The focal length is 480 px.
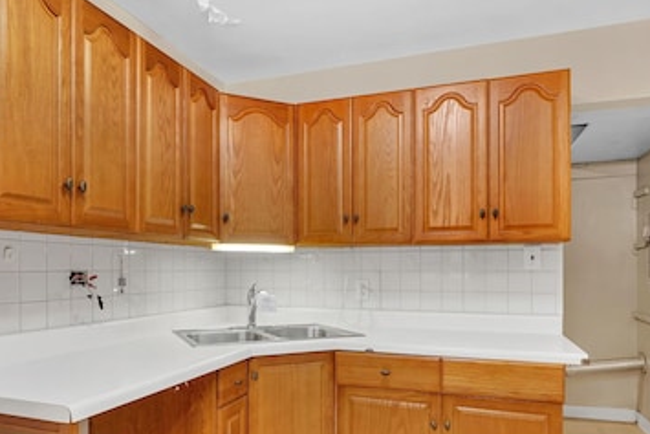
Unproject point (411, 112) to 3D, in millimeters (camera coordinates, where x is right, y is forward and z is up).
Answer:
(404, 2368, 478)

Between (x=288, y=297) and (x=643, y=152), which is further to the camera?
(x=643, y=152)

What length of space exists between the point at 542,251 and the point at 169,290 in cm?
192

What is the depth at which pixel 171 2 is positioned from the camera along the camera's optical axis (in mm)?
2199

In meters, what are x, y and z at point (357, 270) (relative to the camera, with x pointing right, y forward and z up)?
(0.18, 2.72, -0.32)

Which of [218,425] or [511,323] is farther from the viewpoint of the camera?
[511,323]

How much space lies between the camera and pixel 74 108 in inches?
60.2

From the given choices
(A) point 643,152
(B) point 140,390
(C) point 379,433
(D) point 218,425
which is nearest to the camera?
(B) point 140,390

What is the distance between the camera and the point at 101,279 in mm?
1997

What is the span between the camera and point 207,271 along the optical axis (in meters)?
2.76

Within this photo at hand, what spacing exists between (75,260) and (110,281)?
0.20 m

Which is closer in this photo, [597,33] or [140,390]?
[140,390]

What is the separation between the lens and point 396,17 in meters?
2.35

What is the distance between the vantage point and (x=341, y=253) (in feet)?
9.05

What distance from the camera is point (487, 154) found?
7.32 ft

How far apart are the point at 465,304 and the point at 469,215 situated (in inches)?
22.1

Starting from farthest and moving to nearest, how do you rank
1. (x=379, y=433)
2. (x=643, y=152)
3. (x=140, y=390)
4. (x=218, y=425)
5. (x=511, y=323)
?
(x=643, y=152) → (x=511, y=323) → (x=379, y=433) → (x=218, y=425) → (x=140, y=390)

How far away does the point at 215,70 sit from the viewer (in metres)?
2.92

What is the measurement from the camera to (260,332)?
2486 mm

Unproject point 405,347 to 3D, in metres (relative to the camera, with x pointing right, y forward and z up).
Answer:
(0.34, 2.00, -0.56)

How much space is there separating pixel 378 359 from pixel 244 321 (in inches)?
41.9

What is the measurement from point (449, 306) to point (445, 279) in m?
0.15

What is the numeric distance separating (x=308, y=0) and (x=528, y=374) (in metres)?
1.82
